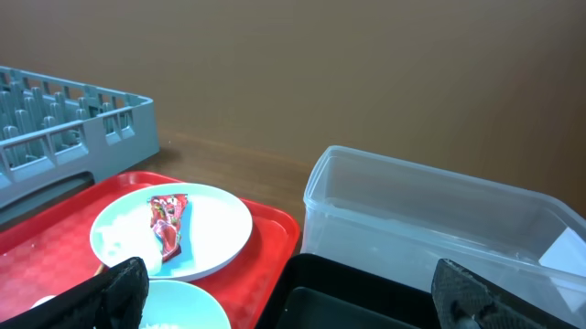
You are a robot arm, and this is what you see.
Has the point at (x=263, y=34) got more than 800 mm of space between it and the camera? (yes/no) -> No
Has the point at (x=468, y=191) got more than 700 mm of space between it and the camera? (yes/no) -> No
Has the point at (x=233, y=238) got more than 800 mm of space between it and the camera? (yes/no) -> No
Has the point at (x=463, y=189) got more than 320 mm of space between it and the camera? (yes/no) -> Yes
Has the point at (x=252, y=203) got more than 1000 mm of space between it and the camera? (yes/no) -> No
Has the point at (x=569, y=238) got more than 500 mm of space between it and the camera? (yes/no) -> No
